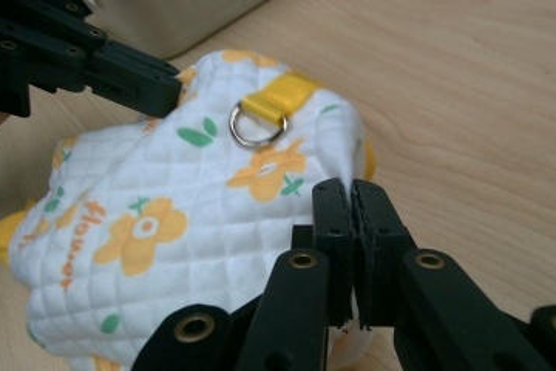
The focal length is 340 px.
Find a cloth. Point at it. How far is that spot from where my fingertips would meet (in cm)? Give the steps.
Where the fingertips would meet: pixel (342, 204), depth ≈ 11.2 cm
Cloth: pixel (153, 235), depth ≈ 9.6 cm
Forward = object depth - fingertip depth = 9.6 - 11.2 = -1.6 cm
Right of the fingertips ≈ -5.5 cm
Down from the fingertips ≈ 0.8 cm
Total distance = √(forward² + right² + down²) = √((-1.6)² + (-5.5)² + 0.8²) = 5.8 cm
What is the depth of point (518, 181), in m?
0.17
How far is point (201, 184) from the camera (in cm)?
10.6
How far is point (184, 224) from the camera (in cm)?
9.5
